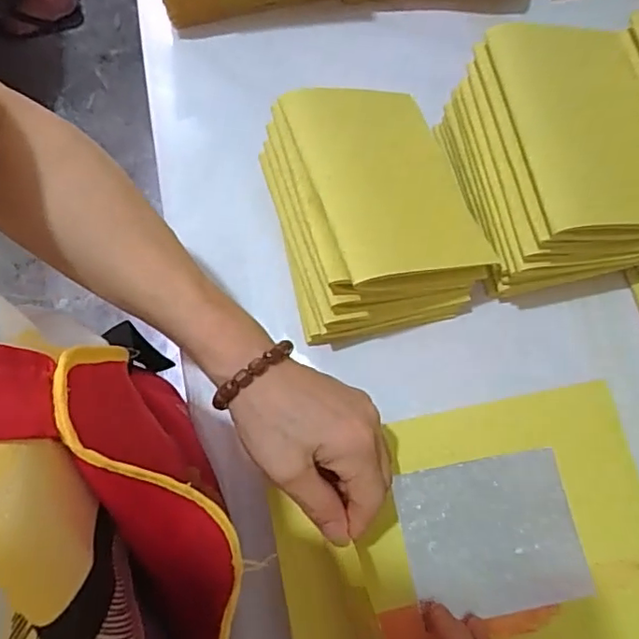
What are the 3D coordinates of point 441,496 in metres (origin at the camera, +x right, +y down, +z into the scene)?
(0.076, 0.110, 0.355)

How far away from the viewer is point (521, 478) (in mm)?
354

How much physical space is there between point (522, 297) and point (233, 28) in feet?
1.179

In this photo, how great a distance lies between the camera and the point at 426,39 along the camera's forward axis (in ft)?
1.706

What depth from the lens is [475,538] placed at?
348mm

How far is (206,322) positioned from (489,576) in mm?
225

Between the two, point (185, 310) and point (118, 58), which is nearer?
point (185, 310)

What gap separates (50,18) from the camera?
1684 mm

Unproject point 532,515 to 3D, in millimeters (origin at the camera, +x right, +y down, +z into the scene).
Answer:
(130, 120, 348)

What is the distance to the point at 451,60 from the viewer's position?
0.508m

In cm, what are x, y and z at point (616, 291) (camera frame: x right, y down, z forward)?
(22.9, -2.1, 44.0)

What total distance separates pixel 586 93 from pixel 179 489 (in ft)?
1.260

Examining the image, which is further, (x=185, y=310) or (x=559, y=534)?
(x=559, y=534)

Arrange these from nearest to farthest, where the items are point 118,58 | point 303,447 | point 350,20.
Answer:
1. point 303,447
2. point 350,20
3. point 118,58

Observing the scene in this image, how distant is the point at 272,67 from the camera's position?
51.8 cm

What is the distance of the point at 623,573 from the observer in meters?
0.338

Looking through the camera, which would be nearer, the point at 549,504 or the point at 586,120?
the point at 549,504

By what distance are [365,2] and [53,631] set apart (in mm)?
565

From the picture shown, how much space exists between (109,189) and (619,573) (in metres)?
0.367

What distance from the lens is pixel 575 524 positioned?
34.6 centimetres

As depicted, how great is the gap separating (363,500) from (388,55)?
0.406 meters

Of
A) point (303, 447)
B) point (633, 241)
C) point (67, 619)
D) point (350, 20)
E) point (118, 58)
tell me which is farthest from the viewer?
point (118, 58)

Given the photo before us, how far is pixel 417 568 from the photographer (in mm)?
341
